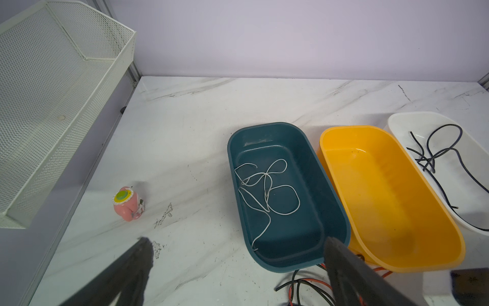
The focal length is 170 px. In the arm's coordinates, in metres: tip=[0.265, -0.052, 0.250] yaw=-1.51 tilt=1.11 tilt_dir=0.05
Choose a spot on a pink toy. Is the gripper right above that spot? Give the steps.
Pink toy: at (126, 204)
Spot straight below the gripper: (236, 276)
Offset right in the picture ≈ -0.183 m
Offset up in the picture ≈ 0.091 m
Picture right, in the arm's axes = (cos(yaw), sin(yaw)) = (cos(-1.51), sin(-1.51)) = (0.061, -0.998)
Picture up, in the arm's axes = (-sin(yaw), cos(yaw)) = (0.998, 0.061)
Move = offset right * picture right + offset up * picture up = -0.183 * (0.061, -0.998) + 0.091 * (0.998, 0.061) = (0.080, 0.188) m
New position = tip + move = (0.265, -0.052) + (0.080, 0.188) = (0.345, 0.136) m
Distance to move = sqrt(0.080^2 + 0.188^2) = 0.204 m
Lined up (within 0.02 m)? 0.204 >= 0.02, so no
